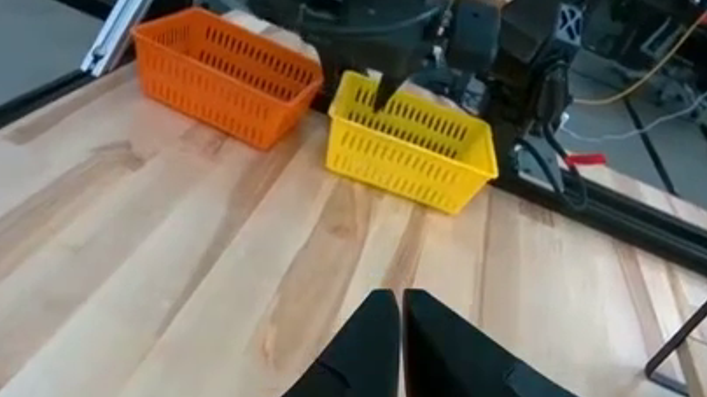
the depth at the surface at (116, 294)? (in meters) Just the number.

0.321

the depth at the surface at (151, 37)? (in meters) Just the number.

0.492

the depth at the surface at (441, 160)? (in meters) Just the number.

0.480

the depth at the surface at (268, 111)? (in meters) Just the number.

0.472

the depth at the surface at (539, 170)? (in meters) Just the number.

0.597

